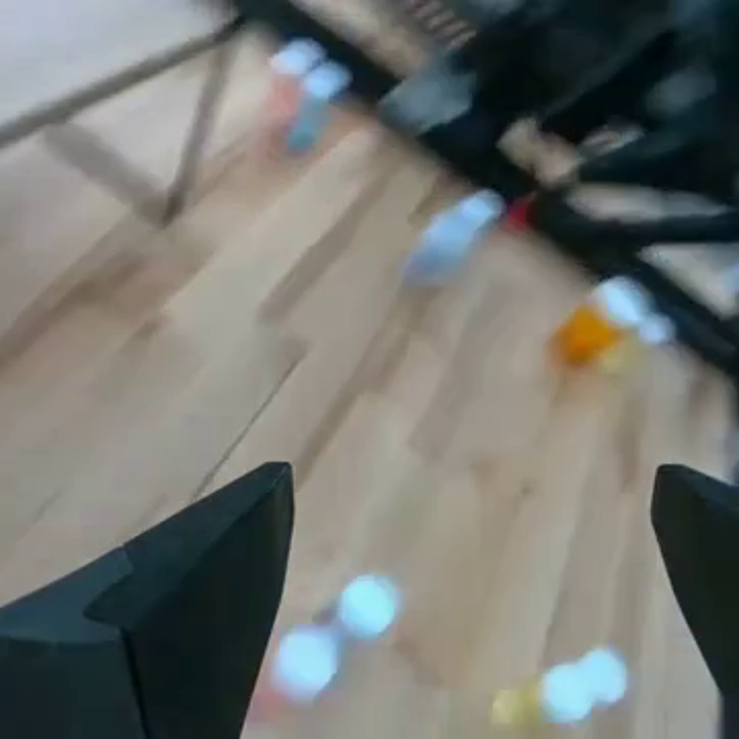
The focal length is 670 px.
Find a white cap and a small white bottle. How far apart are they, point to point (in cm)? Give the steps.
White cap: at (366, 602), depth ≈ 30.2 cm
Small white bottle: at (458, 226), depth ≈ 49.1 cm
Gap in the image plane ≈ 22.0 cm
Depth gap = 49.1 - 30.2 = 18.9 cm
Total distance = sqrt(gap in the image plane^2 + depth gap^2) = sqrt(22.0^2 + 18.9^2) = 29.0 cm
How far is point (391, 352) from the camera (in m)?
0.475
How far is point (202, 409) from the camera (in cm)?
38.3
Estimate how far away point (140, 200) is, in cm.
44.2
